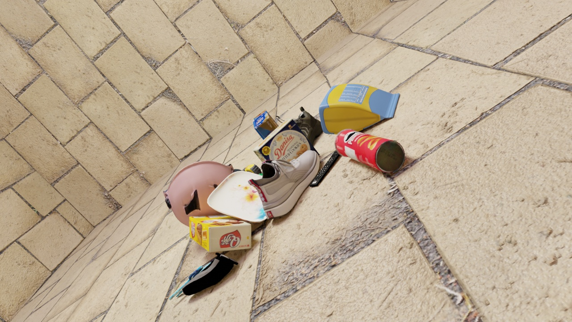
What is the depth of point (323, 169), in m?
1.09
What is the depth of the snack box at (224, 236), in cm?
108.3
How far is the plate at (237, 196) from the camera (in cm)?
114.1
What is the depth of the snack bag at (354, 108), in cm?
119.1
